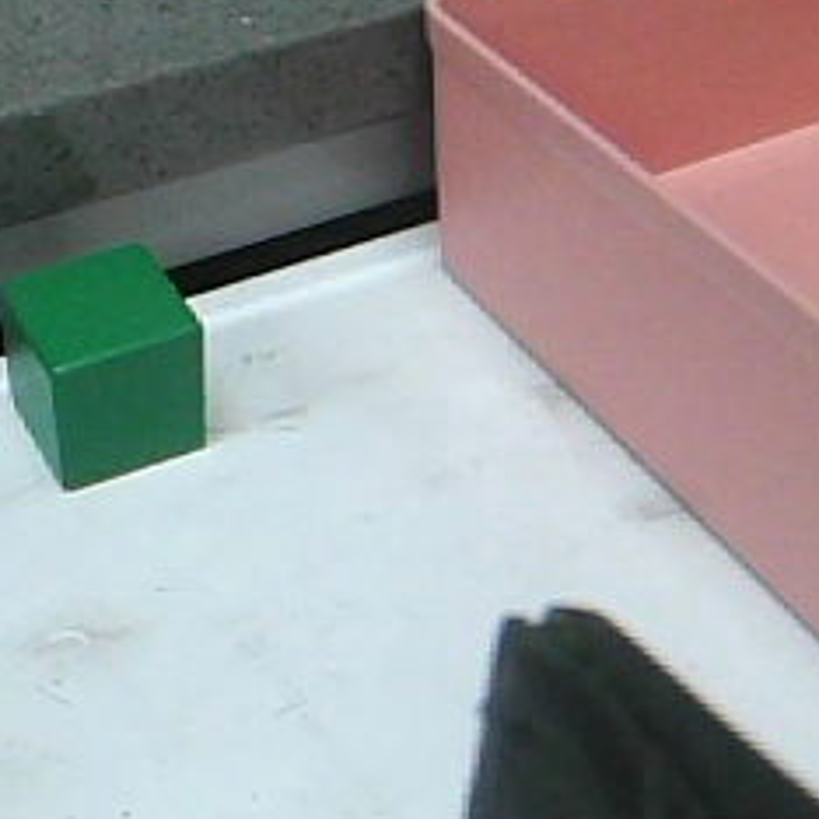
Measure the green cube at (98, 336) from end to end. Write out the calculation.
Real size ~ 6.5 cm
Edge pixels: (77, 262), (136, 467)
Size in the image = sqrt((136 - 77)**2 + (467 - 262)**2) = 213 px
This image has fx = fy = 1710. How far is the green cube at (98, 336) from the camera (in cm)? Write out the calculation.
Distance from the camera = focal length * real size / size in the image = 1710 * 6.5 / 213 = 52.2 cm
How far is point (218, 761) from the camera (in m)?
0.44
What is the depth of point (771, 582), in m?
0.47
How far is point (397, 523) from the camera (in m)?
0.51
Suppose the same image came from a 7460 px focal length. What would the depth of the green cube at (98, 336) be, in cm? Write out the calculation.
Distance from the camera = focal length * real size / size in the image = 7460 * 6.5 / 213 = 227.7 cm
